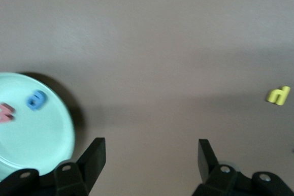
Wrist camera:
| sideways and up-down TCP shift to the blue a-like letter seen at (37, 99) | 205 mm to the left and 9 mm up |
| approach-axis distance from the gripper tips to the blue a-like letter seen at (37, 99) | 167 mm |
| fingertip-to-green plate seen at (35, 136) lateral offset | 219 mm to the left |
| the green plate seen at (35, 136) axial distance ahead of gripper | 180 mm |
